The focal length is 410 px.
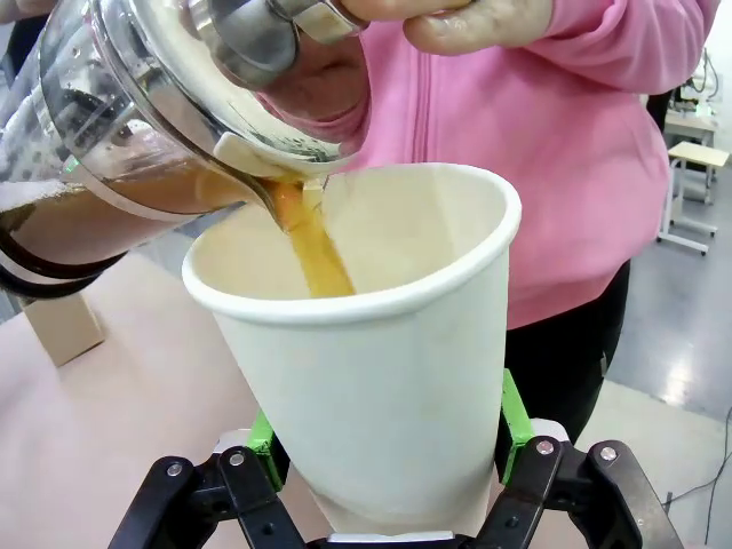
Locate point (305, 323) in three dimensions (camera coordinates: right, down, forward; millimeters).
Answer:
(-9, 6, 64)

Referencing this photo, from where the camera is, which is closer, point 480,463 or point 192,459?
point 480,463

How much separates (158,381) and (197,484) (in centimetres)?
33.8

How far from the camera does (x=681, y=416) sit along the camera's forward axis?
1.11 m

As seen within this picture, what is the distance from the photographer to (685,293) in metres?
1.71

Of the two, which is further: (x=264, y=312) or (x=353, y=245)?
(x=353, y=245)

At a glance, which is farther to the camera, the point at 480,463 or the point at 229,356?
the point at 229,356

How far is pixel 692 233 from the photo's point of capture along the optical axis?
223.7 cm

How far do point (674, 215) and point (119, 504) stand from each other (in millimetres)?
3371

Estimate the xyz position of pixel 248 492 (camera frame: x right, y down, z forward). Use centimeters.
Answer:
(-2.7, 4.7, 8.4)

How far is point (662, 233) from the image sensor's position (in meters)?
2.22

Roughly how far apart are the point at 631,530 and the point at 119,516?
31.6cm

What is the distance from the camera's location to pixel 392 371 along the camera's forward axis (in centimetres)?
7.1

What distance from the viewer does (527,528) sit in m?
0.07

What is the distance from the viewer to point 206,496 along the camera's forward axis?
0.09m

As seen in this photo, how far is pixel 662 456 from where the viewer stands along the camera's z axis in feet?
3.30

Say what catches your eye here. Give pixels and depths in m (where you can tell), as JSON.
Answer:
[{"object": "brown drink", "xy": [311, 247]}, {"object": "jug", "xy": [137, 126]}, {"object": "cup", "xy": [367, 367], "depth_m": 0.070}]

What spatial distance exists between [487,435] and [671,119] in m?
4.17
